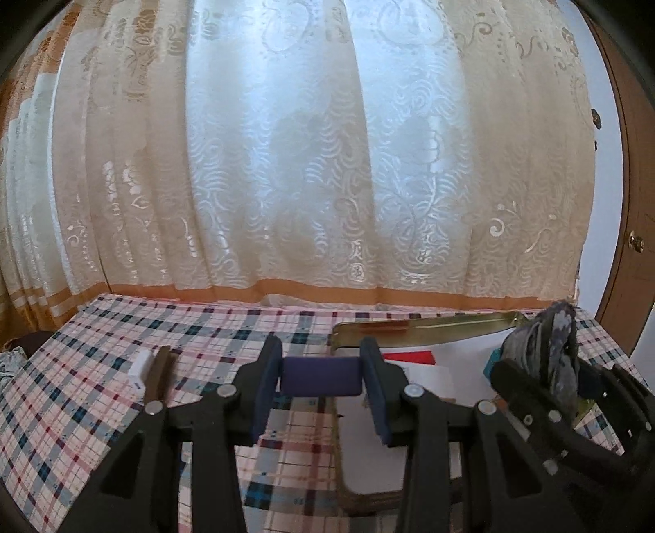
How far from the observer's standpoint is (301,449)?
0.188 meters

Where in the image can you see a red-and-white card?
(409, 356)

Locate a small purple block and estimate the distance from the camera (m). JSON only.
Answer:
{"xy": [319, 375], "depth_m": 0.109}

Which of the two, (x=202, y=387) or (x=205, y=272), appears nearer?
(x=202, y=387)

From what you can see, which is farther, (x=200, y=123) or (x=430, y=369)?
(x=200, y=123)

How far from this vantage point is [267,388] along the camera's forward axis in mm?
88

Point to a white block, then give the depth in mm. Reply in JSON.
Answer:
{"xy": [141, 367], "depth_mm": 220}

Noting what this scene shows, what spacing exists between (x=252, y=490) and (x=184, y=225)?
37.1 cm

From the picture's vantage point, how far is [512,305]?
1.220 feet

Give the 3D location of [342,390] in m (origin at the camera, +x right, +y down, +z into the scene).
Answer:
(0.010, 0.050, 0.108)

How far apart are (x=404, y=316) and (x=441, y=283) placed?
0.082 meters

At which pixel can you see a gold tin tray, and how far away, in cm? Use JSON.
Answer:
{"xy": [413, 326], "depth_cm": 28.9}

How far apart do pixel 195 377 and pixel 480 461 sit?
0.300 meters

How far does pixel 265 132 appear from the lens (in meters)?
0.326

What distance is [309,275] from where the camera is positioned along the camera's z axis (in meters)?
0.397

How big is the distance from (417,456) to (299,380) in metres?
0.067

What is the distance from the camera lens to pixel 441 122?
0.254 metres

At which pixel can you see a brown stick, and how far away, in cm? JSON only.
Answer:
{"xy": [161, 377], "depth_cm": 22.7}

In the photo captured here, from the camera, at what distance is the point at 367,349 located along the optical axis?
4.21 inches

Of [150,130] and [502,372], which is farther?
[150,130]

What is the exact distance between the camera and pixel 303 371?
10.9cm

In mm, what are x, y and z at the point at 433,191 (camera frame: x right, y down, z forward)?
(156, -123, 304)
